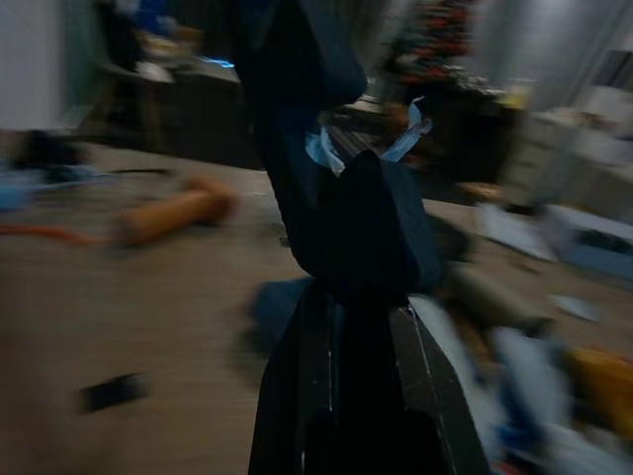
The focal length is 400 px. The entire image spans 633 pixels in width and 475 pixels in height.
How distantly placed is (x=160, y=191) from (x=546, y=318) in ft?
1.30

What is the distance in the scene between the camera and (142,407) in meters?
0.23

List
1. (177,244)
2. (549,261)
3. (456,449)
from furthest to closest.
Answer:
(549,261) → (177,244) → (456,449)

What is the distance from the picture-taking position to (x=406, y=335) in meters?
0.08

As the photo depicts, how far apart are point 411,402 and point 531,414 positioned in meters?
0.25

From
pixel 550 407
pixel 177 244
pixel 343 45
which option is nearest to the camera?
pixel 343 45

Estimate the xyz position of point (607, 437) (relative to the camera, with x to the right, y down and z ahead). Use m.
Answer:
(0.197, 0.139, 0.276)

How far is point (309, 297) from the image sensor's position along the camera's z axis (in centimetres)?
9.1

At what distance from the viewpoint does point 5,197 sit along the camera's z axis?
0.34 metres

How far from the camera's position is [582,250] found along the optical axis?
0.58m

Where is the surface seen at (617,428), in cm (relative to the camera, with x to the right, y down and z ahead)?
(20.8, 13.5, 28.2)

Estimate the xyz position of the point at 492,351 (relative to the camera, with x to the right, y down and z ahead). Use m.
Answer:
(0.149, 0.101, 0.350)

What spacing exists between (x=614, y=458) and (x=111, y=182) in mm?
492

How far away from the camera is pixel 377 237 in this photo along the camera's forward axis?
87mm

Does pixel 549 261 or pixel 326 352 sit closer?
pixel 326 352

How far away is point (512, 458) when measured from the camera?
25.3cm

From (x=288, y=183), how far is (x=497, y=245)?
1.774ft

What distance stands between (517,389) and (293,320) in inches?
10.07

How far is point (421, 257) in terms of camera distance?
84mm

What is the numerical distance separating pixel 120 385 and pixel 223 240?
18.3cm

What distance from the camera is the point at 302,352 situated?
0.07 m

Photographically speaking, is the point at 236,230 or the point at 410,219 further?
the point at 236,230

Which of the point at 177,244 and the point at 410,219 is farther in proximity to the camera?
the point at 177,244
